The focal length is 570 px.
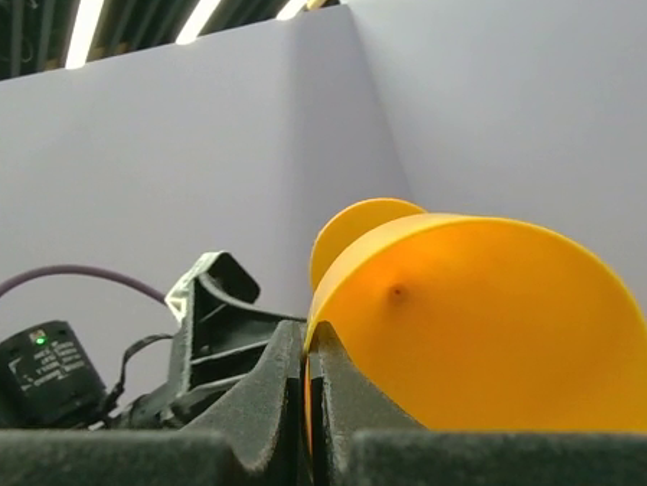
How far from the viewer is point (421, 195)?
1.063 metres

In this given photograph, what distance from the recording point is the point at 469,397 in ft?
0.598

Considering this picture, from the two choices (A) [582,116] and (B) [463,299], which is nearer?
(B) [463,299]

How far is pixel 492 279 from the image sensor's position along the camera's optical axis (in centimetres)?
18.1

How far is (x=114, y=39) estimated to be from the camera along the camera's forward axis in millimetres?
3340

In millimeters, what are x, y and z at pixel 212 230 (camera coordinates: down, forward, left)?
(-20, 930, 183)

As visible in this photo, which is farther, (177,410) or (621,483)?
(177,410)

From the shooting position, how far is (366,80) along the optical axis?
1059 millimetres

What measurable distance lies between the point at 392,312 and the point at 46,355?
204 millimetres

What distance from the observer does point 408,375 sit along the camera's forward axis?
0.192m

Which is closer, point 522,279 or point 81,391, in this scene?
point 522,279

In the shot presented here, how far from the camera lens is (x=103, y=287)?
33.52 inches

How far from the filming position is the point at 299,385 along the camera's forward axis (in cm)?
10.2

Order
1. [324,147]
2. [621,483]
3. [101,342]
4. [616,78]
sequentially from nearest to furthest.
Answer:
[621,483]
[616,78]
[101,342]
[324,147]

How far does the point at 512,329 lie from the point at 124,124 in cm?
83.2

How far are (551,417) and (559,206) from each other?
710 millimetres

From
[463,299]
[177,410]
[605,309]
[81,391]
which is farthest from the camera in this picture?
[81,391]

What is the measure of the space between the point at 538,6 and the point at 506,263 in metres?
0.684

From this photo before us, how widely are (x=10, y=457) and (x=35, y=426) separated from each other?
29.8 centimetres

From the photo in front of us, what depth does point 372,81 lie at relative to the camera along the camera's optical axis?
106.9cm

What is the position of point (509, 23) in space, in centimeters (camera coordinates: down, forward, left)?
(-29.8, 78.8, -25.3)

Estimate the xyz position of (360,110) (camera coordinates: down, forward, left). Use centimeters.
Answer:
(-24.1, 105.2, -6.8)

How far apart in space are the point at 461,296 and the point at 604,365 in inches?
1.89
